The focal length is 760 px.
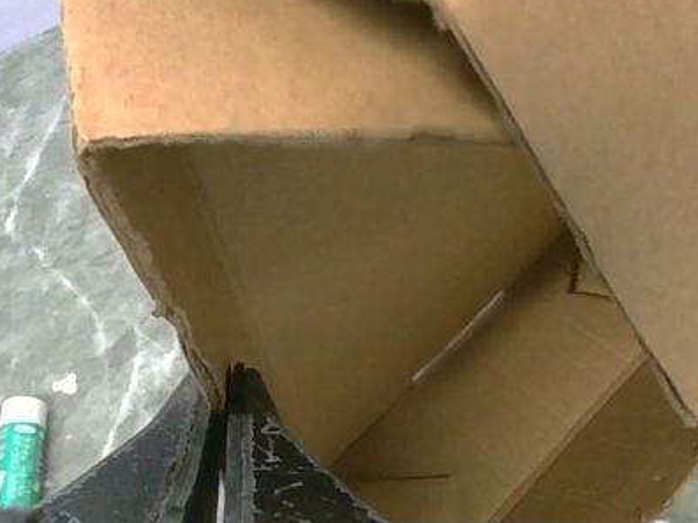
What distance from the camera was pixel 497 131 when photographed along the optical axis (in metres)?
0.082

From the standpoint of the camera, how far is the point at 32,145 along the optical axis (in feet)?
1.460

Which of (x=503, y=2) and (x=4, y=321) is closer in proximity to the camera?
(x=503, y=2)

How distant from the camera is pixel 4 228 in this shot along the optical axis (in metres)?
0.410

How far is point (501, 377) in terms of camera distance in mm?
310

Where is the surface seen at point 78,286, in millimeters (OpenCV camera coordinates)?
(-141, 13, 382)

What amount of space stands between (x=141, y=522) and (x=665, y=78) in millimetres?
76

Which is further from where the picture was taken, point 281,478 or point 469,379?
point 469,379

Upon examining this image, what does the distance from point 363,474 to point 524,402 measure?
71 mm

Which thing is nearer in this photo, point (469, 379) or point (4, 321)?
point (469, 379)

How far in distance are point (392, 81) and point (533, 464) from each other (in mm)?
245

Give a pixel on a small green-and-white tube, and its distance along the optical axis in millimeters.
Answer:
[22, 449], 314 millimeters

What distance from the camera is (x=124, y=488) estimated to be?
8.2 cm

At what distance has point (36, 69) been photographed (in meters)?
0.484

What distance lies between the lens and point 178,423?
10.6cm

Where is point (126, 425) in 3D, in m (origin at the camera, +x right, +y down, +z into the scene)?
(-0.102, 0.075, 0.335)

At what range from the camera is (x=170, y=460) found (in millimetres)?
91

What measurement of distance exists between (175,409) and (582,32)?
0.242 feet
